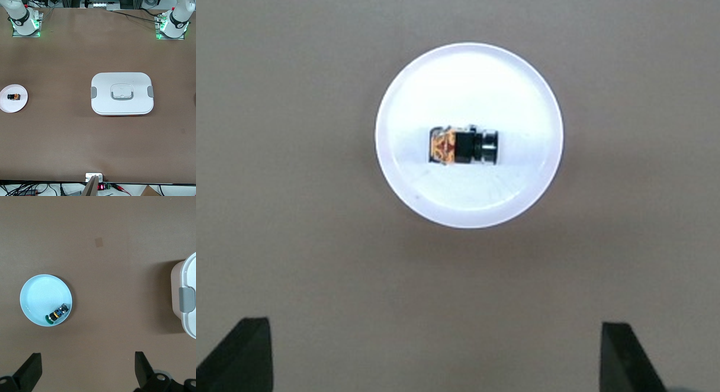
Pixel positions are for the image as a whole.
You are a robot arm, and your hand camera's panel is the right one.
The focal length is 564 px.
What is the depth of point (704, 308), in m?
0.591
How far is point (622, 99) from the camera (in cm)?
56.6
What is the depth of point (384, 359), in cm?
59.9
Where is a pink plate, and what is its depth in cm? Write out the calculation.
Pixel: (511, 187)
Endpoints: (375, 135), (562, 135)
Size in pixels = 562 − 375 = 187 px
Actual size ≈ 18.5 cm
Distance from the camera = focal length × actual size ÷ size in pixels = 564 × 18.5 ÷ 187 = 55.8 cm
